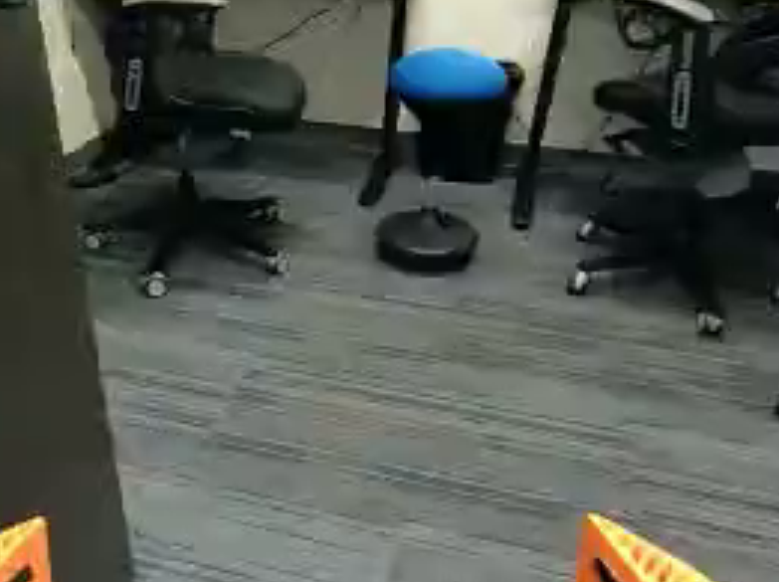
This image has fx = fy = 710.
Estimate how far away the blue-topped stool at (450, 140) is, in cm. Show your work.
Real size ≈ 62.5 cm
Endpoints: (438, 274), (459, 48)
Size in pixels = √((459 - 438)² + (274 - 48)²) = 227 px
Distance from the camera = focal length · real size / size in pixels = 710 · 62.5 / 227 = 195.5 cm
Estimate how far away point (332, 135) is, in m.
3.09
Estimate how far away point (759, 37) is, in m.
1.59
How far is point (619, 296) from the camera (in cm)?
208.0
